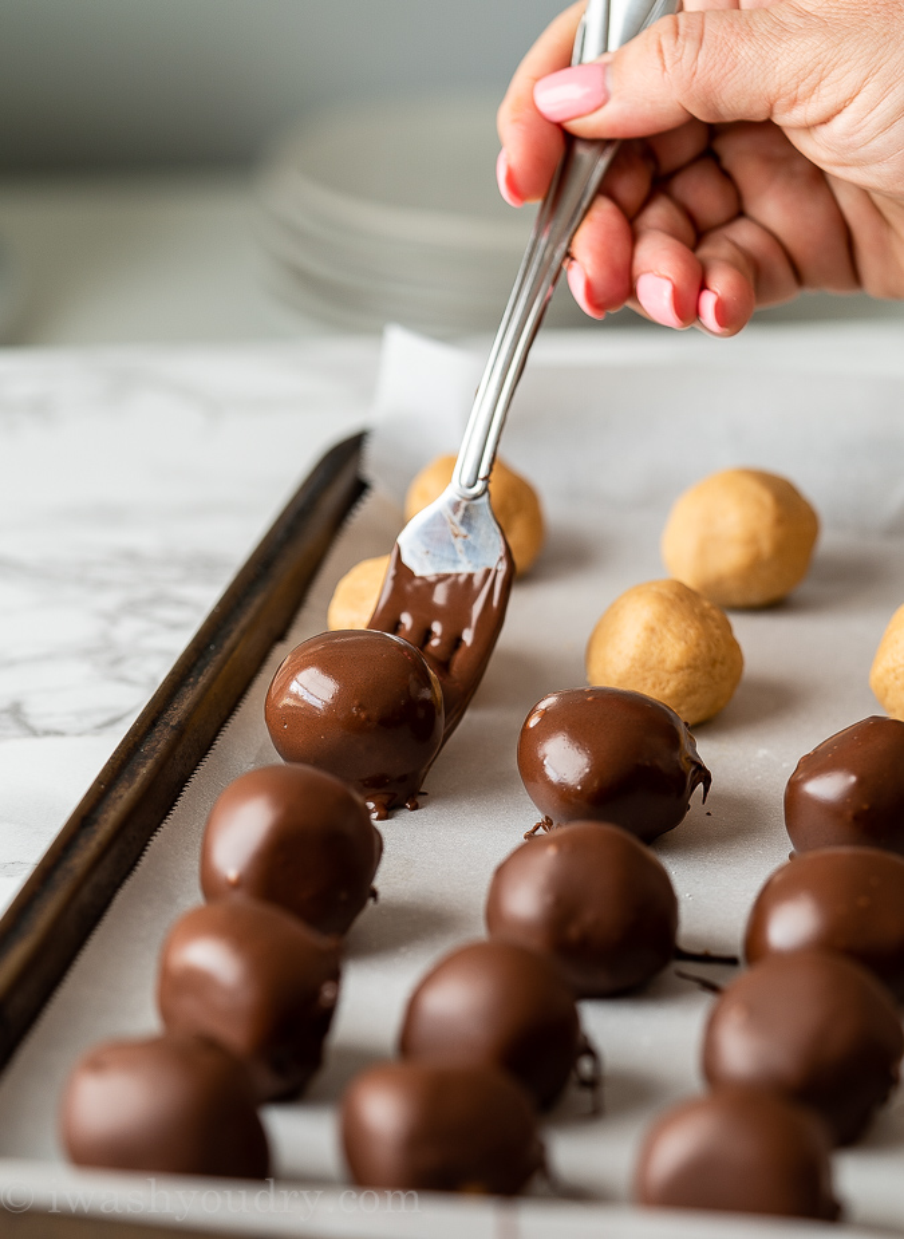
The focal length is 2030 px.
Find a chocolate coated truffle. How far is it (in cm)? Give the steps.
Location: (162, 1109)
Edges: (66, 1093), (261, 1128)
Span in pixels = √((261 − 66)² + (1128 − 1093)²) = 198 px
Actual span ≈ 2.7 cm
Depth = focal length × actual span / span in pixels = 2030 × 2.7 / 198 = 27.7 cm
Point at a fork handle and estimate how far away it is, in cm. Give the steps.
Location: (529, 307)
Edges: (460, 494), (591, 141)
Span in pixels = √((591 − 460)² + (494 − 141)²) = 377 px
Actual span ≈ 7.3 cm
Depth = focal length × actual span / span in pixels = 2030 × 7.3 / 377 = 39.3 cm
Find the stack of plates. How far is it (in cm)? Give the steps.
Location: (394, 219)
Edges: (260, 184), (579, 312)
Span in pixels = √((579 − 260)² + (312 − 184)²) = 344 px
Actual span ≈ 10.2 cm
Depth = focal length × actual span / span in pixels = 2030 × 10.2 / 344 = 60.2 cm
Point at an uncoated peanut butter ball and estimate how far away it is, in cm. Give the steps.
Location: (667, 650)
Edges: (599, 620), (739, 679)
Span in pixels = √((739 − 599)² + (679 − 620)²) = 152 px
Actual span ≈ 2.9 cm
Depth = focal length × actual span / span in pixels = 2030 × 2.9 / 152 = 38.7 cm
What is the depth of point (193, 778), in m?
0.358
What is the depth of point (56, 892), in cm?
31.6
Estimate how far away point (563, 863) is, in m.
0.308
